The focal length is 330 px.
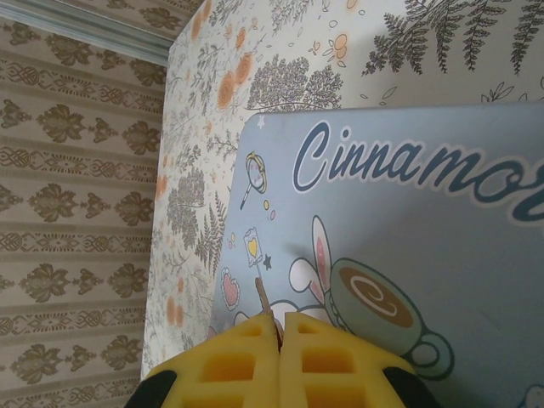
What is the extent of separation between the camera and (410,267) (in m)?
0.076

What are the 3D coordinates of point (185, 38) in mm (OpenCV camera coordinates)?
(-139, -259, 517)

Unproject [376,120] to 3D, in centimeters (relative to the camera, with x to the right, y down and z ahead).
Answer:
(2.8, -2.3, 9.1)

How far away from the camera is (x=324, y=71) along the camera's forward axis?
22.4 centimetres

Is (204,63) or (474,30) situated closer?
(474,30)

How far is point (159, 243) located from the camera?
54.4cm

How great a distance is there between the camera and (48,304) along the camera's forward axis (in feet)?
1.913

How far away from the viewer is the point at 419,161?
78 millimetres

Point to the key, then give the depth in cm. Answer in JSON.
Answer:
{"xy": [264, 299], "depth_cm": 12.3}

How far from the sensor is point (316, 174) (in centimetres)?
10.8

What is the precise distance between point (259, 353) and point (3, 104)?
0.681 m

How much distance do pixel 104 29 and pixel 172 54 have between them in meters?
0.146

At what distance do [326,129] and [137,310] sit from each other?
672mm

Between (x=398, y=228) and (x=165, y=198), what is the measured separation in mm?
501

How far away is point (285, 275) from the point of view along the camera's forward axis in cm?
11.5

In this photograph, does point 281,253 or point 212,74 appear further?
point 212,74

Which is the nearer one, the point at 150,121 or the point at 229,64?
the point at 229,64

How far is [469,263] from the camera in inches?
2.59
